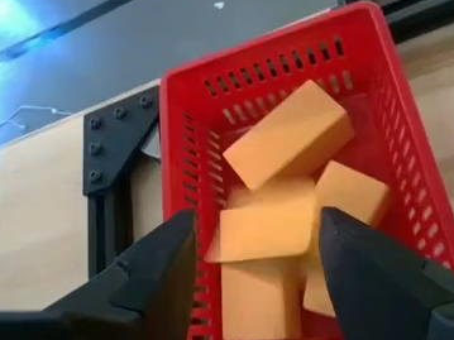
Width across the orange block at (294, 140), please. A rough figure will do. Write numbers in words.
Four centimetres.
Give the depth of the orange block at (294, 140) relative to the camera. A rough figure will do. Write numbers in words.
Twenty centimetres.
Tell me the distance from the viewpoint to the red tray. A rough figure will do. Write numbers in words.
Twenty centimetres.
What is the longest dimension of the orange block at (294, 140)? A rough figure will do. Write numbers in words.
Six centimetres.
